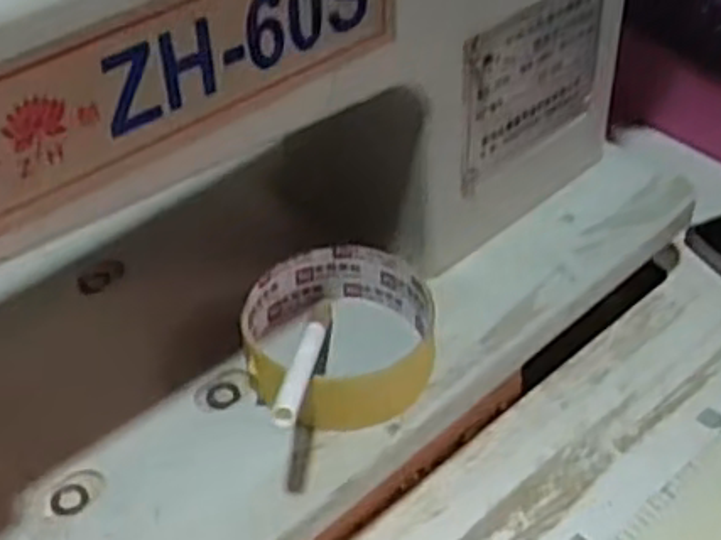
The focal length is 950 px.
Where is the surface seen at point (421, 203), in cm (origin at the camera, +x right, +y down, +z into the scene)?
(2.7, -3.0, 42.3)

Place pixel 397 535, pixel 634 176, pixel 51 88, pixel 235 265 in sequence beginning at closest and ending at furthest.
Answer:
pixel 51 88
pixel 397 535
pixel 235 265
pixel 634 176

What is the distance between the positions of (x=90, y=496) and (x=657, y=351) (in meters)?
0.286

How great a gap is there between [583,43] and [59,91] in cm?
27.0

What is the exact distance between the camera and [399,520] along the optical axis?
41.6 cm

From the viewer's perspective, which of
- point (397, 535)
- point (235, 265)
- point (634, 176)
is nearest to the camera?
point (397, 535)

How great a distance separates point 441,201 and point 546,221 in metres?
0.077

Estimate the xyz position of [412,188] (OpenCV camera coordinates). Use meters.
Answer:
(0.023, -0.036, 0.421)

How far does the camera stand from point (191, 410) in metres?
0.394

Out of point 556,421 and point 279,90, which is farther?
point 556,421

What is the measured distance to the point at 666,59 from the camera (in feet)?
2.054

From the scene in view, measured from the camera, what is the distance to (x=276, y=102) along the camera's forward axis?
0.324m

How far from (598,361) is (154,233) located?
233mm

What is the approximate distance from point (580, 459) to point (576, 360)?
6.5 centimetres

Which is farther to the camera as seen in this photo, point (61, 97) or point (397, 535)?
point (397, 535)

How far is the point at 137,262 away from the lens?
461mm

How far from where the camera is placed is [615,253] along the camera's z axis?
460mm

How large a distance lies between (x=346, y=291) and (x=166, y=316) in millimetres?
84

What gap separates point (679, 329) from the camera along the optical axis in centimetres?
49.5

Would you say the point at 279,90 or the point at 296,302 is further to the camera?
the point at 296,302

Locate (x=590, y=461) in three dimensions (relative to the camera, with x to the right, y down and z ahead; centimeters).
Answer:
(10.4, 8.7, 43.7)

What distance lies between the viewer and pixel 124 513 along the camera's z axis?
356 millimetres

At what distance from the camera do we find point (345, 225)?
0.450 meters
